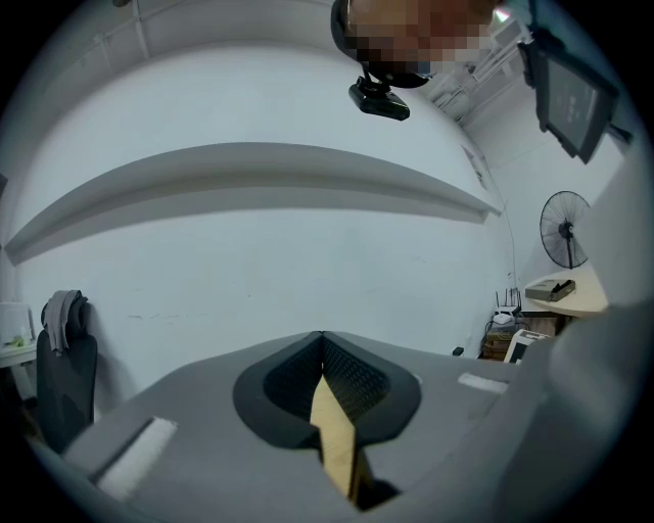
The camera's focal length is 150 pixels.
Which object, pixel (446, 198) or pixel (263, 202), has more distance to the camera? Reply in plain English.

Of pixel (446, 198) and pixel (263, 202), the one farther from the camera is pixel (446, 198).

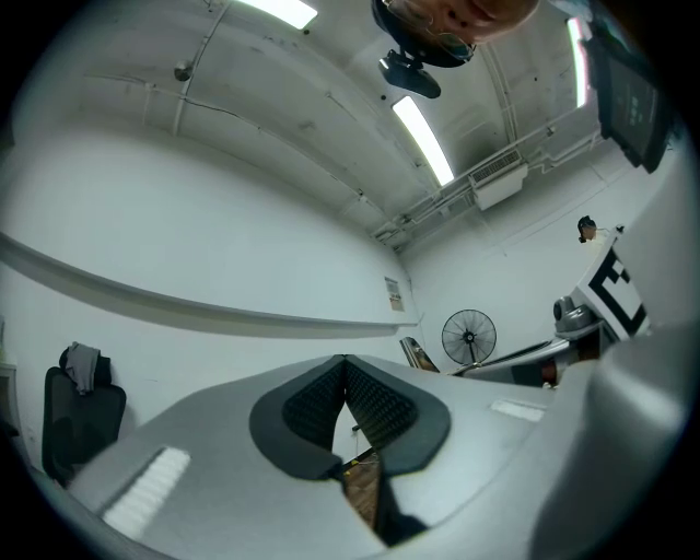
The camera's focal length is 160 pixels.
Which object, pixel (339, 244) or pixel (467, 252), has more distance to the camera? Reply in plain English.

Of pixel (339, 244) and pixel (467, 252), the one farther from the camera is pixel (467, 252).

